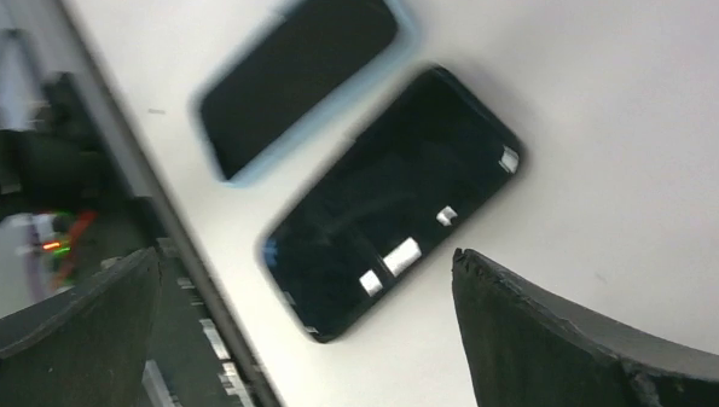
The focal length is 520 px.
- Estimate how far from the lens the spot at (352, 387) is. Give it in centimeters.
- 29.3 centimeters
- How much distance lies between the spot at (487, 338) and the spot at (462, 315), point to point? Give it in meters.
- 0.021 meters
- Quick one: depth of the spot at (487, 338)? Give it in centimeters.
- 12.3 centimeters
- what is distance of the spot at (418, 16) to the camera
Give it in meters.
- 0.292 meters
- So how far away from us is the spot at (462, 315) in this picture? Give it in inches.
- 5.7 inches
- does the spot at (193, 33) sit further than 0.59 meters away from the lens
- No
